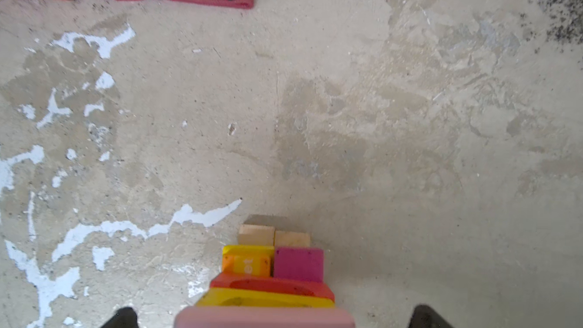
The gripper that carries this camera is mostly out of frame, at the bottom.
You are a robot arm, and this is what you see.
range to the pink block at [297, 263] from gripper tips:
8 cm
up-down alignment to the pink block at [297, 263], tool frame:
down 4 cm
